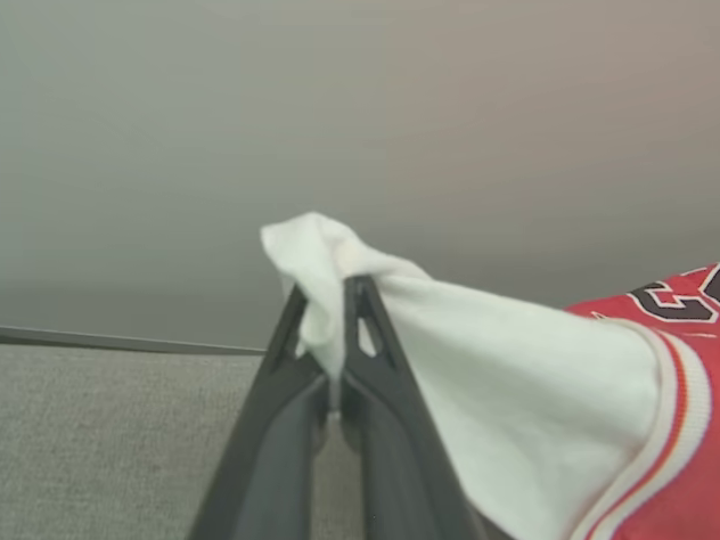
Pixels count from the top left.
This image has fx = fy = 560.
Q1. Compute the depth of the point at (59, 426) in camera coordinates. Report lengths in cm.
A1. Its depth is about 19.2 cm.

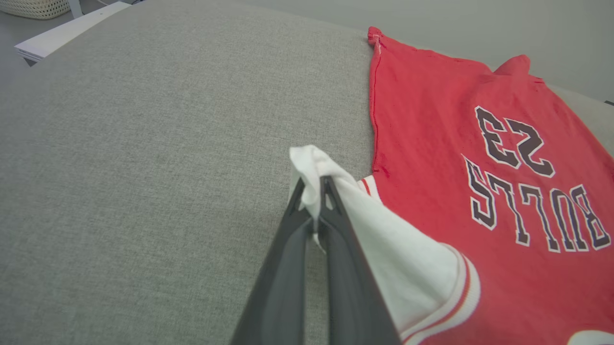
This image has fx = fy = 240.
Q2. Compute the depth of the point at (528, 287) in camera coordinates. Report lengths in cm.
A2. Its depth is about 16.6 cm.

